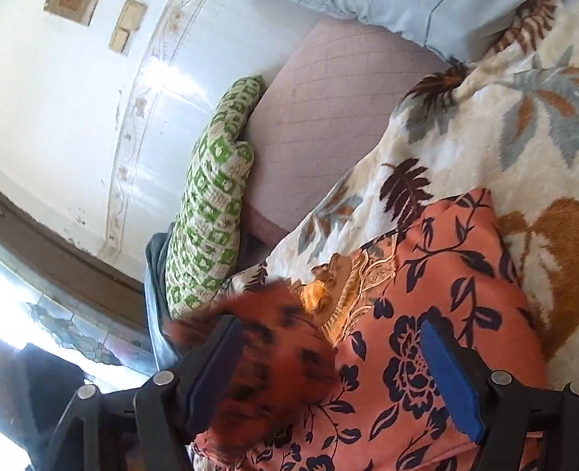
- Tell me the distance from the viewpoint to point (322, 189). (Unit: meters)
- 0.523 meters.
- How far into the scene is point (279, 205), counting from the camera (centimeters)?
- 57.3 centimeters.
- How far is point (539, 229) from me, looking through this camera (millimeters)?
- 147 millimeters.
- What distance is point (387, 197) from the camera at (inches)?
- 11.9 inches.
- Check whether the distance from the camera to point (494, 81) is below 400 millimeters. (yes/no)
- Yes.
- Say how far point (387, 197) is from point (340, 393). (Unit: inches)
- 8.1 inches.
